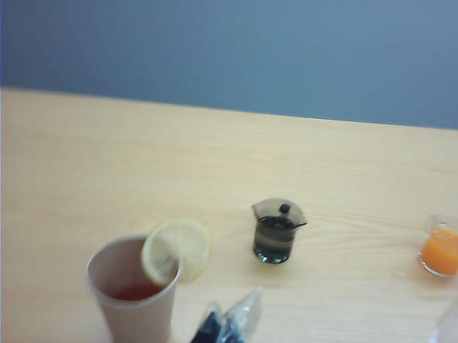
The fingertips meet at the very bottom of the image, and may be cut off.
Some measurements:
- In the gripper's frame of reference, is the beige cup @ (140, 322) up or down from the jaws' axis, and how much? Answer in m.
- down by 0.154 m
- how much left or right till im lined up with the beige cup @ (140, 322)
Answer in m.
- left by 0.083 m
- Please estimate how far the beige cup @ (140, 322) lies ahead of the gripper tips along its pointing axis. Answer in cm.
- 13.0 cm
